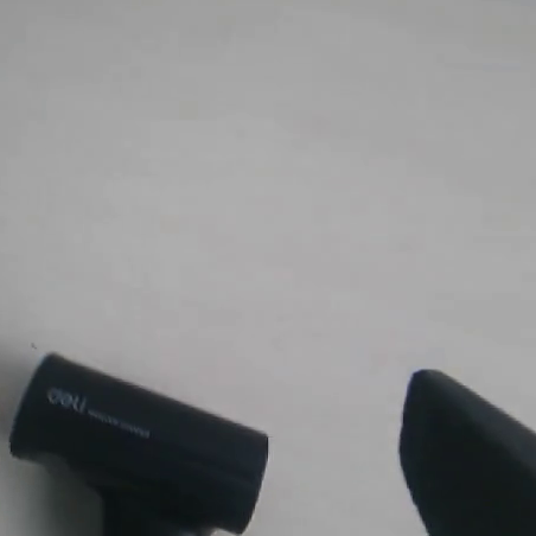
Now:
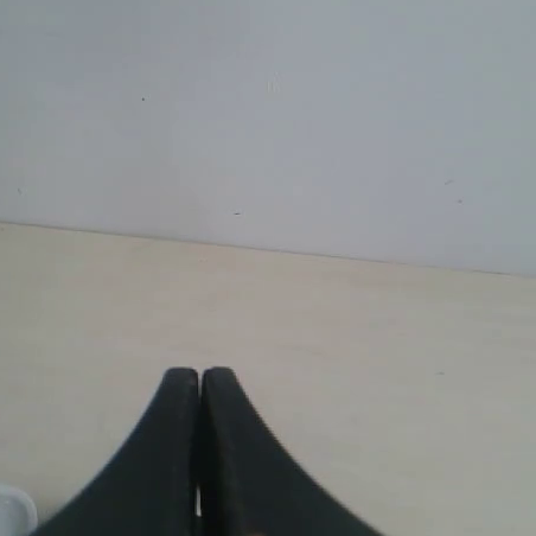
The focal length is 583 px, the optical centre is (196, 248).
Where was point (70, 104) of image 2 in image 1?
out of view
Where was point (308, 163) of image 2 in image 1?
out of view
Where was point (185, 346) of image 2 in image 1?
[156, 123]
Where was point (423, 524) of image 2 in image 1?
hidden
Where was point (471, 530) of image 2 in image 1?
[521, 403]
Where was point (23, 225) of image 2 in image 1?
out of view
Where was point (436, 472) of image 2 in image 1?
[485, 323]
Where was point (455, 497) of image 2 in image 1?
[506, 358]
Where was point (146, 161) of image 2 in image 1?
out of view
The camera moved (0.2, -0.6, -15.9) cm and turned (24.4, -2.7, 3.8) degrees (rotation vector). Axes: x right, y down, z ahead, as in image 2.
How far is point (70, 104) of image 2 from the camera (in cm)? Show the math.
Same point in image 1: out of view, so can't triangulate
Estimated depth ≈ 59.1 cm
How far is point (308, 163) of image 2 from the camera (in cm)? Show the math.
Same point in image 1: out of view, so can't triangulate
Estimated depth ≈ 56.9 cm
